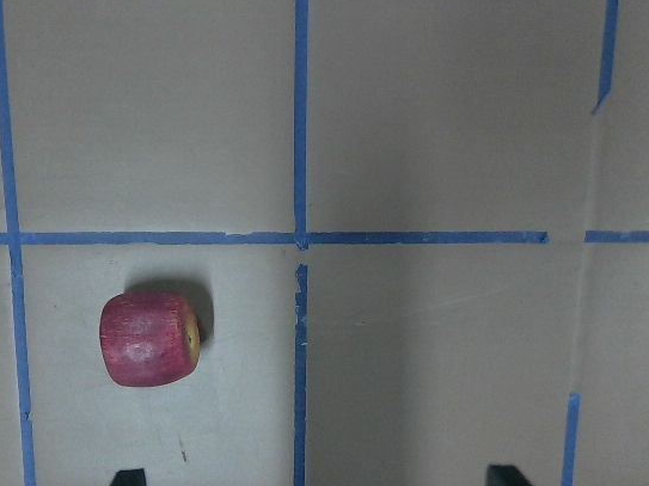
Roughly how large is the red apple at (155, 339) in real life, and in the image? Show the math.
Physical span ≈ 7.3 cm
Edge pixels: (100, 339), (199, 339)
Apparent span = 199 - 100 = 99 px
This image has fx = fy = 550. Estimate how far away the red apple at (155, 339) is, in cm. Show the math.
Depth = focal length · physical span / apparent span = 550 · 7.3 / 99 = 40.6 cm
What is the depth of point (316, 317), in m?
0.473
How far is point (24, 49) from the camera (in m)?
0.438
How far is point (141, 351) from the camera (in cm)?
40.8
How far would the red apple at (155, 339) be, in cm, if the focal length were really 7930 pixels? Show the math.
Depth = focal length · physical span / apparent span = 7930 · 7.3 / 99 = 584.7 cm
